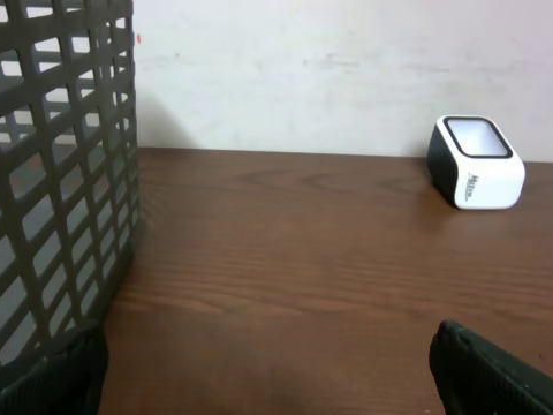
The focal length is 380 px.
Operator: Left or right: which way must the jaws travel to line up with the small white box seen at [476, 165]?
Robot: In this image, the small white box seen at [476, 165] sits on the gripper's right.
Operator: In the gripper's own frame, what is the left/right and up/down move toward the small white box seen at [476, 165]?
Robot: To line the gripper up with the small white box seen at [476, 165] in its own frame, it should move 252 mm right and 78 mm down.
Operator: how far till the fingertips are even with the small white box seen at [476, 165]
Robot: For the fingertips to be even with the small white box seen at [476, 165], the arm must advance 355 mm.
